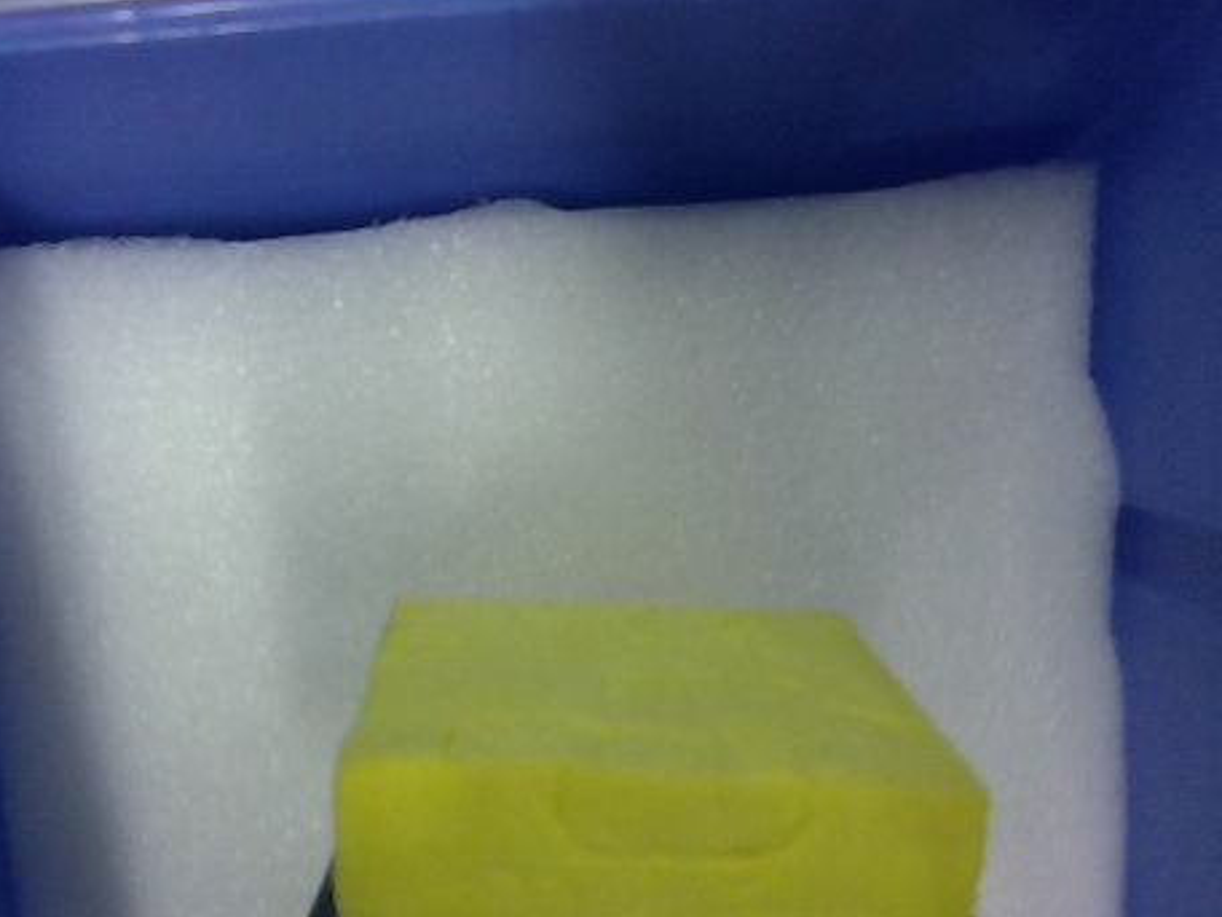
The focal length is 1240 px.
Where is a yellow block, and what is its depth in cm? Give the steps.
Pixel: (655, 853)
Endpoints: (336, 845), (984, 845)
Apparent span = 984 - 336 = 648 px
Physical span: about 6.6 cm
Distance from the camera = focal length * physical span / apparent span = 1240 * 6.6 / 648 = 12.6 cm
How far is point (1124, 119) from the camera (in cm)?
17.2
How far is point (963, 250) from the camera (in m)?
0.18
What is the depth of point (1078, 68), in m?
0.16
